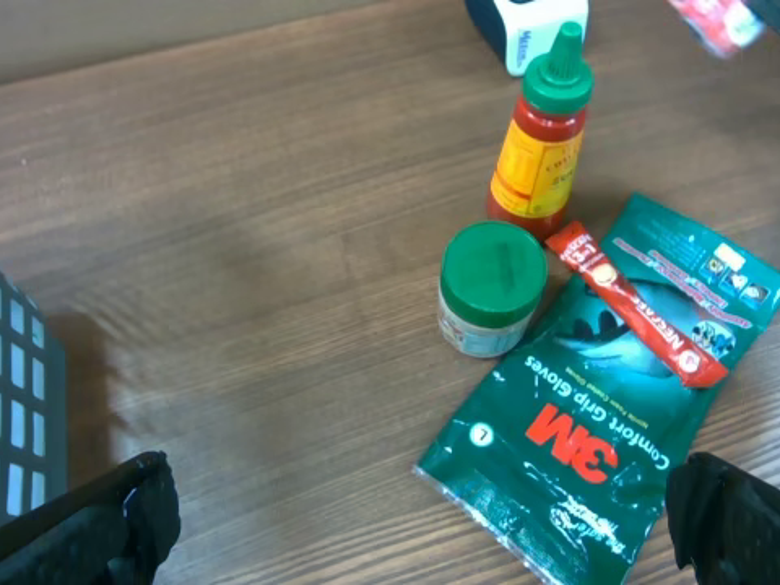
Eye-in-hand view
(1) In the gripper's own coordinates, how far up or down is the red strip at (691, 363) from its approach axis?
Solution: down: 134 mm
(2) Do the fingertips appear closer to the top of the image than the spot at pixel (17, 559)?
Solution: yes
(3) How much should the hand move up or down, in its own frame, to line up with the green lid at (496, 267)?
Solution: down: 57 mm
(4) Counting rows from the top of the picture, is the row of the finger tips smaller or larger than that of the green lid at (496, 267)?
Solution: larger
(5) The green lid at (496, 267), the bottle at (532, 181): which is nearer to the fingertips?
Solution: green lid
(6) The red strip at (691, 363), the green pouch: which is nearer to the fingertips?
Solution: green pouch
